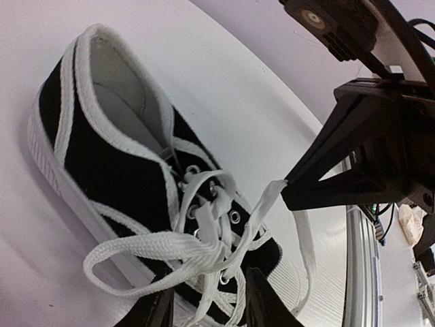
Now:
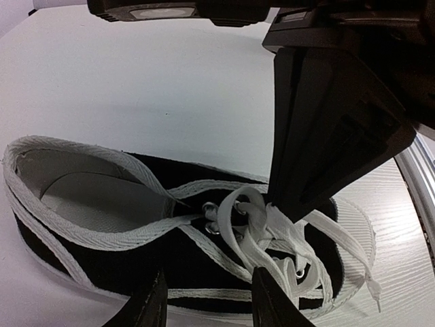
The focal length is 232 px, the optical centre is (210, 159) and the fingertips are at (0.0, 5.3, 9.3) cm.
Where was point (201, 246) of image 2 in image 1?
[167, 189]
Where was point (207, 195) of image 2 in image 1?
[198, 161]
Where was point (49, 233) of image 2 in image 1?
[73, 94]
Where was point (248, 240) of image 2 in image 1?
[205, 211]
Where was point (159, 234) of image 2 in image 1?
[146, 155]
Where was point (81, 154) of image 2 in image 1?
[131, 75]
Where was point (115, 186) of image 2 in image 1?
[130, 120]
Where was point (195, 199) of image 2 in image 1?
[187, 159]
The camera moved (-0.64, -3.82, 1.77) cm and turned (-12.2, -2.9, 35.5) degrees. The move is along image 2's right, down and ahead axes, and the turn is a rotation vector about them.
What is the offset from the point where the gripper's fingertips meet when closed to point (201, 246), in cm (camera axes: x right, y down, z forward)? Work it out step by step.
Match in image 1: (167, 189)
Lens distortion: small
Without the rotation = (167, 189) rotated by (12.2, 2.9, -35.5) degrees = (189, 158)
Shift in y = 158 - 246 = -88 px
Pixels from centre = 158 - 159 = -1 px
Depth = (focal length · move down - pixels from centre · move ahead) / shift = (232 · (-3.82) - (-1) · 1.77) / (-88) = (-886.24 - (-1.77)) / (-88) = -884.47 / (-88) = 10.1 cm
Right of the camera ≈ -0.4 cm
Down from the camera ≈ 3.9 cm
From the fingertips = (right, down, depth) - fingertips = (-0.4, 3.9, 10.1) - (0.0, 5.3, 9.3) = (-0.4, -1.4, 0.8) cm
Would the fingertips close on that exact spot? maybe
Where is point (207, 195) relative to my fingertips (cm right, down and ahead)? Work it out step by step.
Match in image 1: (198, 161)
Lens distortion: small
Without the rotation = (198, 161) rotated by (12.2, 2.9, -35.5) degrees = (197, 117)
Shift in y = 117 - 195 = -78 px
Pixels from centre = 117 - 159 = -42 px
Depth = (focal length · move down - pixels from centre · move ahead) / shift = (232 · (-3.82) - (-42) · 1.77) / (-78) = (-886.24 - (-74.34)) / (-78) = -811.9 / (-78) = 10.4 cm
Right of the camera = (x - centre x) · depth / focal length = (207 - 210) · 10.4 / 232 = -0.1 cm
Down from the camera = (y - centre y) · depth / focal length = (195 - 159) · 10.4 / 232 = 1.6 cm
From the fingertips = (right, down, depth) - fingertips = (-0.1, 1.6, 10.4) - (0.0, 5.3, 9.3) = (-0.1, -3.7, 1.1) cm
Would the fingertips close on that exact spot? no
